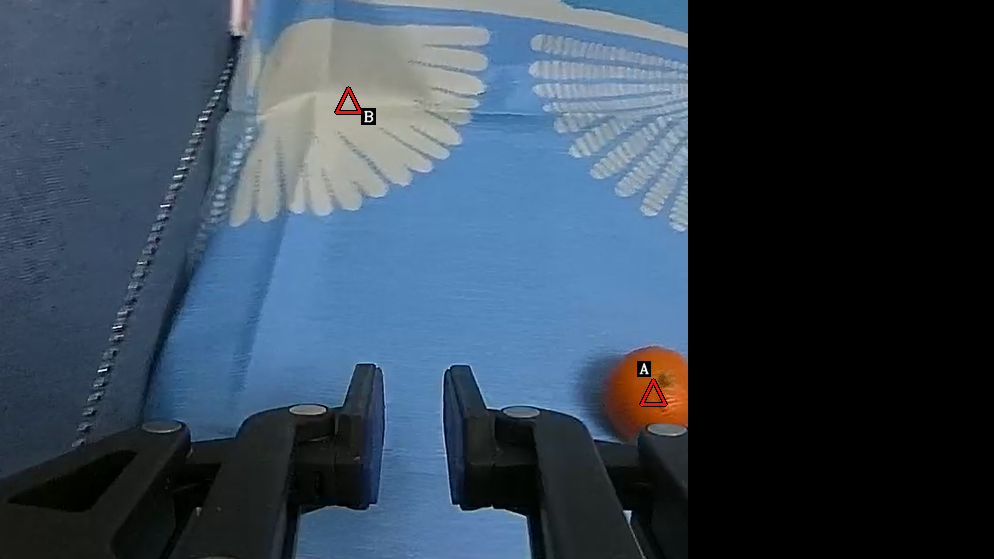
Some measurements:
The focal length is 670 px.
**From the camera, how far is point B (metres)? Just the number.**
0.370

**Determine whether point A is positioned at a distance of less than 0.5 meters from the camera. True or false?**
true

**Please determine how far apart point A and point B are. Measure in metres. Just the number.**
0.232

